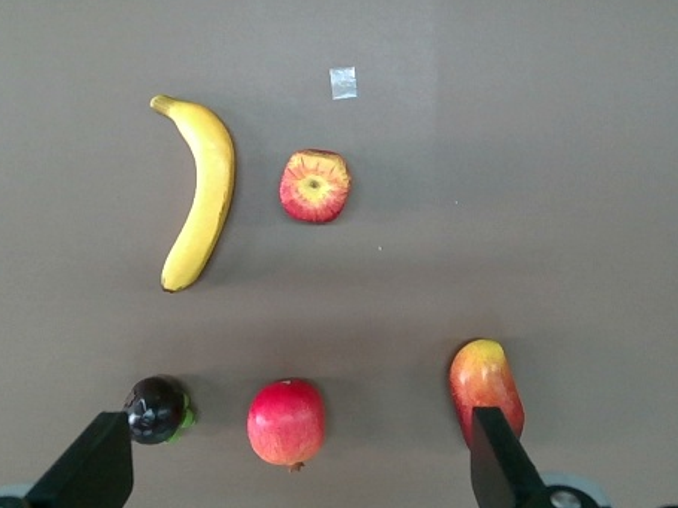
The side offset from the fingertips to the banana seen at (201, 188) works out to 4.8in left.
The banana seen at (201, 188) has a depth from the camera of 21.5in.
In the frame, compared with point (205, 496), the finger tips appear higher.
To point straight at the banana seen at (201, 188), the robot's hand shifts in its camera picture up.
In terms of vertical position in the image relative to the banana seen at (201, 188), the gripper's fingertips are further down.
